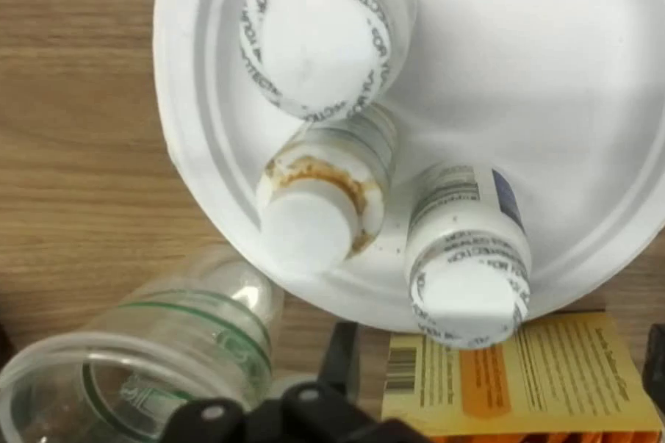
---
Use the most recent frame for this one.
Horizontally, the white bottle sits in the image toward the right.
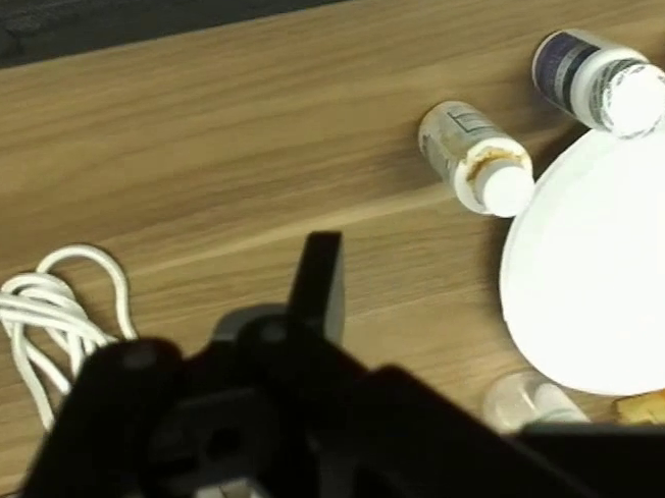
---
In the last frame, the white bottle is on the right.
